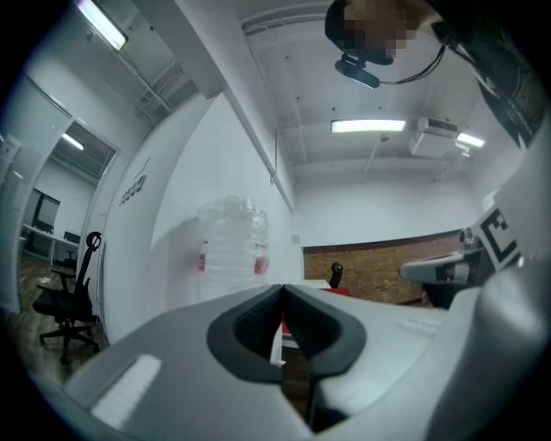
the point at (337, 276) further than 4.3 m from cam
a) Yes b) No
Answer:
b
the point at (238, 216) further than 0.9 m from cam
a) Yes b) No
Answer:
b
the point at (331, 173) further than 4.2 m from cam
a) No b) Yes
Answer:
a
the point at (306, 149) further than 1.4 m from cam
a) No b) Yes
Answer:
b
